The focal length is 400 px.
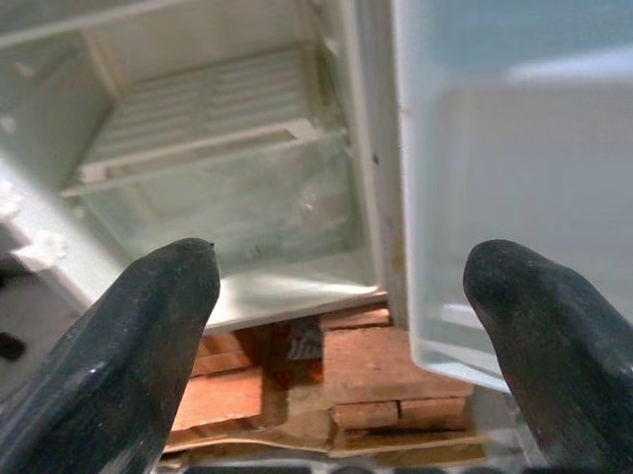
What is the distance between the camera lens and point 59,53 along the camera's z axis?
53.7cm

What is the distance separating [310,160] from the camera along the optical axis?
1.656ft

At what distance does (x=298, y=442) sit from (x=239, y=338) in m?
0.194

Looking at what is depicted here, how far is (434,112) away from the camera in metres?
0.237

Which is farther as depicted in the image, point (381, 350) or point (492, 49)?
point (381, 350)

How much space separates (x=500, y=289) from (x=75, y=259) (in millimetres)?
546

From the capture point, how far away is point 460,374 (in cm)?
42.0

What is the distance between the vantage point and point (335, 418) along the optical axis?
0.616 meters

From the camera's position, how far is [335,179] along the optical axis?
53.4 centimetres

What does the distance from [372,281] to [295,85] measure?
11.60 inches

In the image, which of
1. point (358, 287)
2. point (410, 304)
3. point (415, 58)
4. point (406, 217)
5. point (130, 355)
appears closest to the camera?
point (130, 355)

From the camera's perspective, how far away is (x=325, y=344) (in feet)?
1.948

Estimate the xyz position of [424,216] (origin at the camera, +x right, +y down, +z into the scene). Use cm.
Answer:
(8.0, -1.7, 29.8)

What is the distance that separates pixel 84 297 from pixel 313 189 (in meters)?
0.330

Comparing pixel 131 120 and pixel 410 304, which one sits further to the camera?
pixel 131 120

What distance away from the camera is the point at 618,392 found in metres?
0.058

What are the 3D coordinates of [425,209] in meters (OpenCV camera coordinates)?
(0.079, -0.022, 0.293)

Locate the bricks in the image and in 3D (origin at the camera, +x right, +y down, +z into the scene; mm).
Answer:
[381, 371], at (88, 182, 552)
